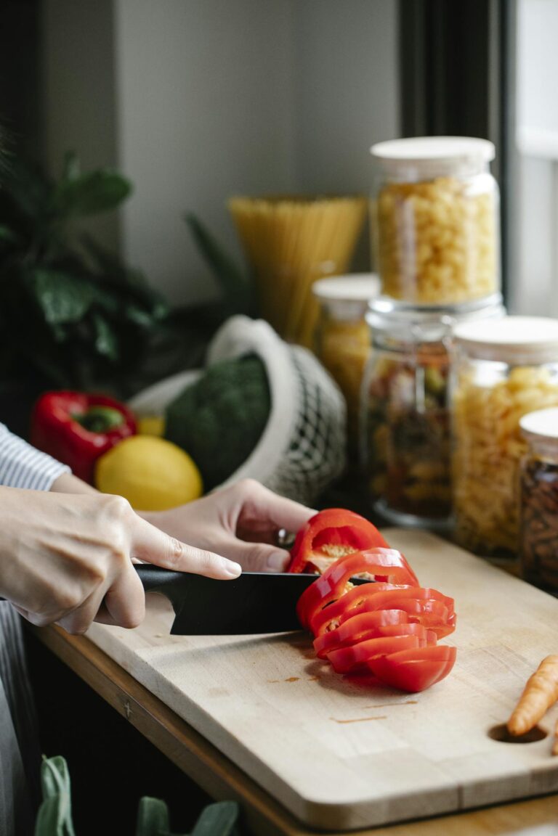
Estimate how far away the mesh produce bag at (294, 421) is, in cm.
156.1
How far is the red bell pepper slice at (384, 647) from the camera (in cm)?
121.7
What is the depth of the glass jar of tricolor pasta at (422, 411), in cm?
150.0
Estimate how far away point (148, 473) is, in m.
1.540
